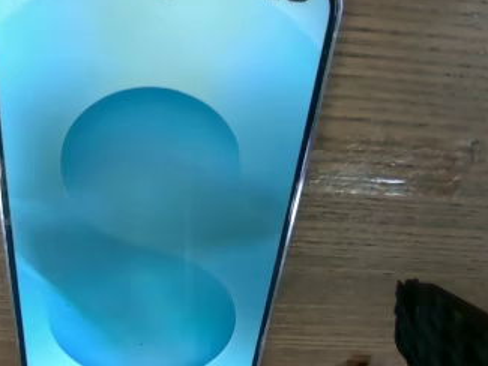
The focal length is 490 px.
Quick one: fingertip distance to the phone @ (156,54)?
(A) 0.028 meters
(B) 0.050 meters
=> (B) 0.050 meters
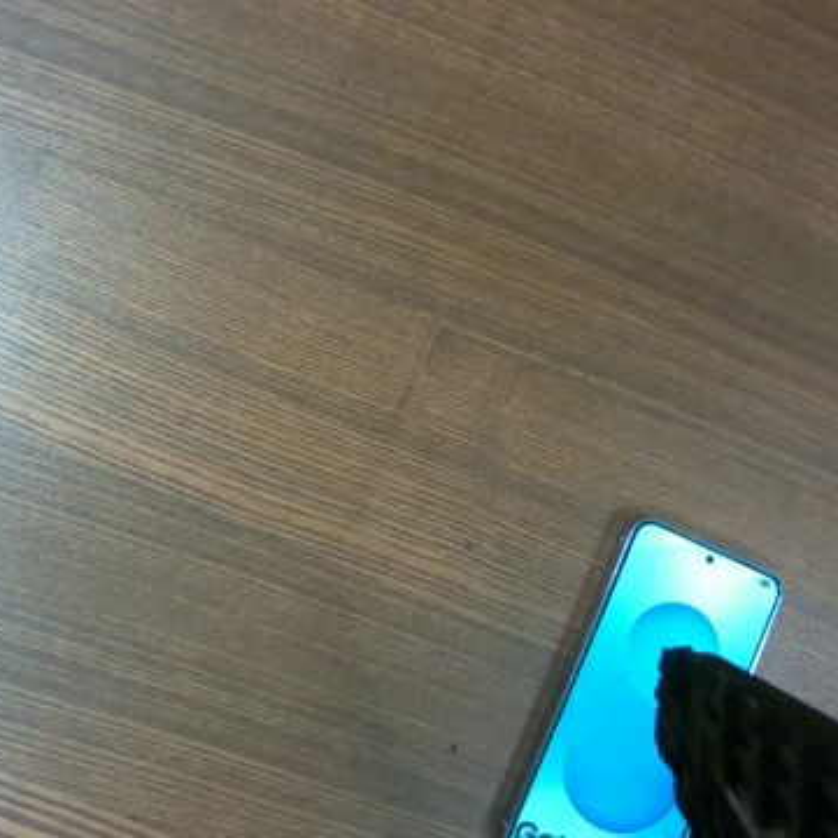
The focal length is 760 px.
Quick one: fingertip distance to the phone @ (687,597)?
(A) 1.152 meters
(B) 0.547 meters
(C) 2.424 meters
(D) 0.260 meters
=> (D) 0.260 meters
